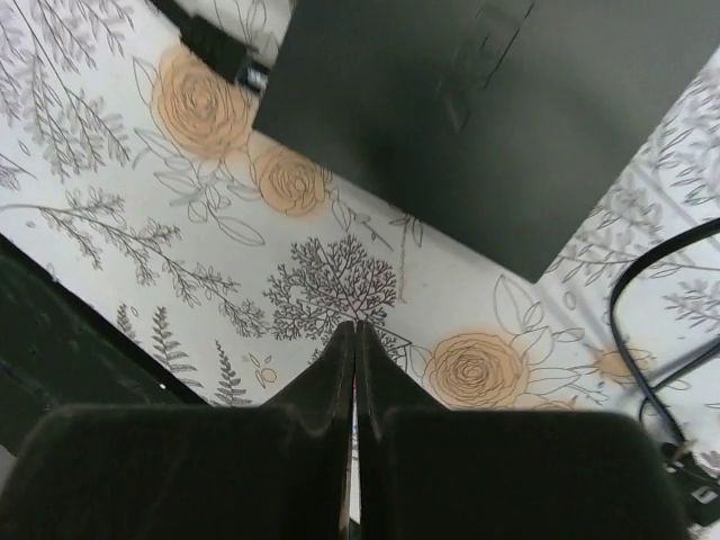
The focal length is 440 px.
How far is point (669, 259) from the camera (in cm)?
14.8
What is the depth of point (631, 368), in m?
0.165
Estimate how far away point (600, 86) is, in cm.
11.1
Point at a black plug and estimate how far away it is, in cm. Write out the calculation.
Position in the image: (223, 53)
Edge pixels: (215, 71), (235, 38)
Span in pixels = √((235 - 215)² + (71 - 38)²) = 39 px
Real span ≈ 1.3 cm
Distance from the camera = focal length · real span / span in pixels = 440 · 1.3 / 39 = 14.7 cm
